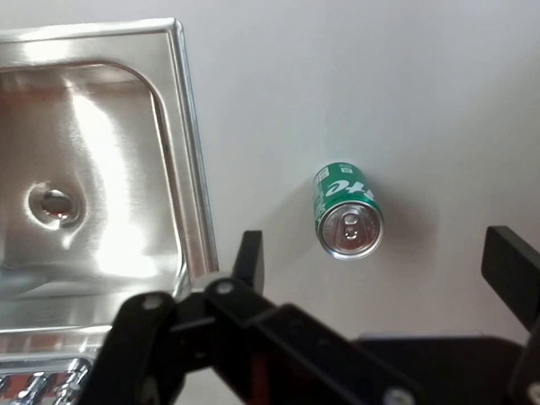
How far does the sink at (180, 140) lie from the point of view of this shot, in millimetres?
The camera is 413 mm from the sink at (180, 140).
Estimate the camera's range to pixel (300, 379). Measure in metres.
I'd say 0.083 m.
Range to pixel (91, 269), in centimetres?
53.6 cm.
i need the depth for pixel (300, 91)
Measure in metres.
Pixel (300, 91) sits about 0.390 m away.
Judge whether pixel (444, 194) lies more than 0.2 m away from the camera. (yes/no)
yes
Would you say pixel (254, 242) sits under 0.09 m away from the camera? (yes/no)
no
